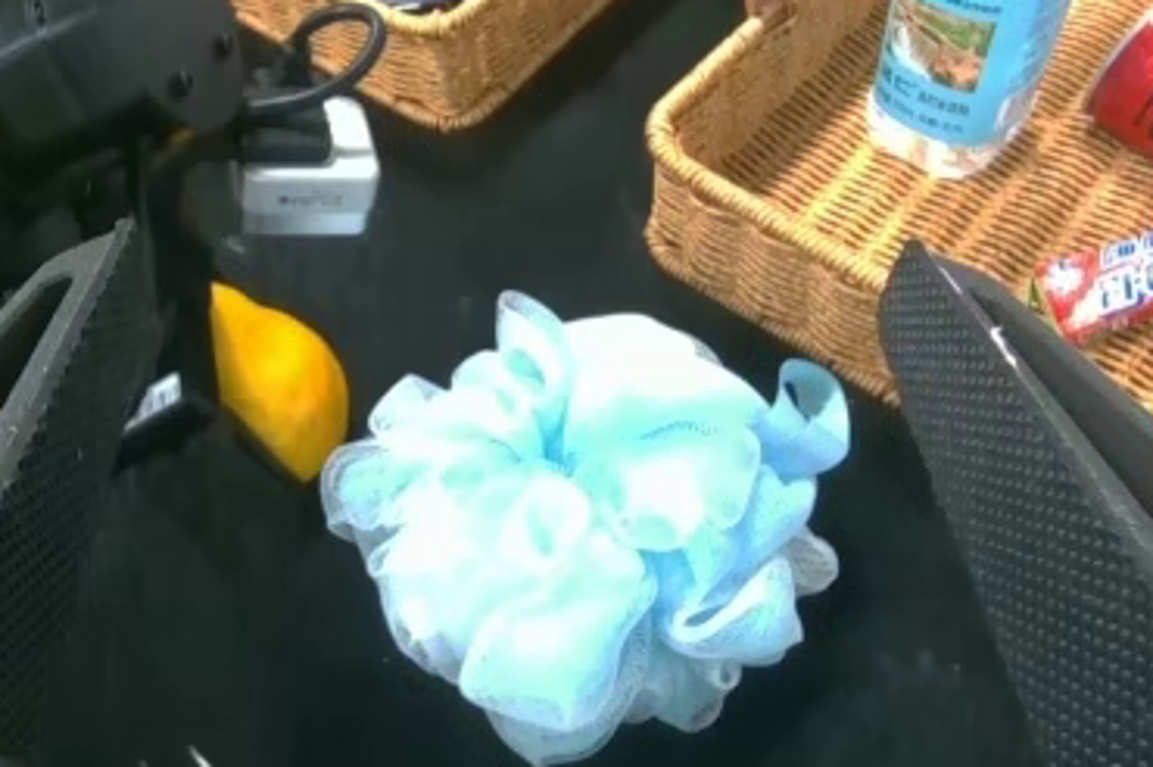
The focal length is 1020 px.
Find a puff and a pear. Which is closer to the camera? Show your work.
Puff: pixel (587, 528), depth ≈ 28.0 cm
Pear: pixel (272, 378), depth ≈ 37.0 cm
Compare the depths: 28.0 < 37.0
Closer to the camera: puff
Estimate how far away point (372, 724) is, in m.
0.350
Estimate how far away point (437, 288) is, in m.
0.453
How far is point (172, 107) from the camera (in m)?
0.264
